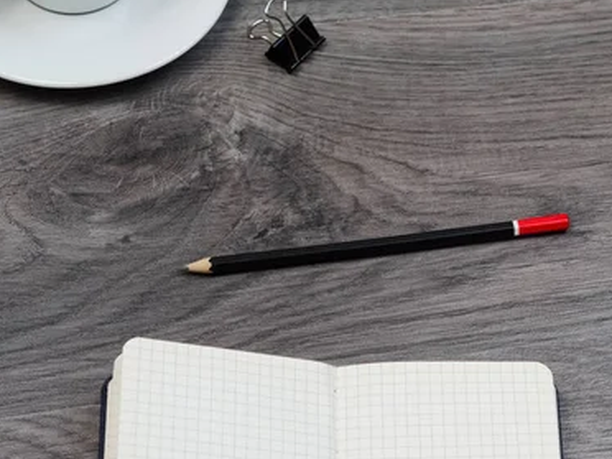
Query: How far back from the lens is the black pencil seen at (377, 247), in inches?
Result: The black pencil seen at (377, 247) sits about 33.2 inches away.
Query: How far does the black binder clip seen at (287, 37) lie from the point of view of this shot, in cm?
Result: 88.7 centimeters, roughly.
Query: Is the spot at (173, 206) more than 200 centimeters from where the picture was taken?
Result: no
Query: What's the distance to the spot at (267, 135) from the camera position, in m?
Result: Estimated at 0.875 meters.
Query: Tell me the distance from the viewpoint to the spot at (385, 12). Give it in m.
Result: I'd say 0.914 meters.
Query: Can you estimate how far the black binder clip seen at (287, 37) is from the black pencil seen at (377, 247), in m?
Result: About 0.117 meters.
